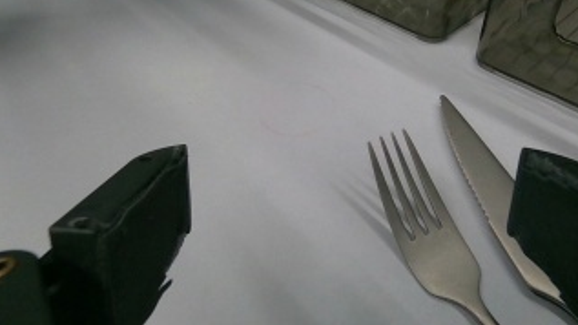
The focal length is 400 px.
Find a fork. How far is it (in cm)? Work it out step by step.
Position in the image: (440, 258)
Opposite edges: (410, 265), (462, 238)
Size in pixels = √((462 - 410)² + (265 - 238)²) = 59 px
Actual size ≈ 2.2 cm
Distance = focal length · actual size / size in pixels = 400 · 2.2 / 59 = 14.9 cm
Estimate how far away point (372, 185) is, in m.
0.17
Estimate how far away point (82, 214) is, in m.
0.06
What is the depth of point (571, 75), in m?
0.18
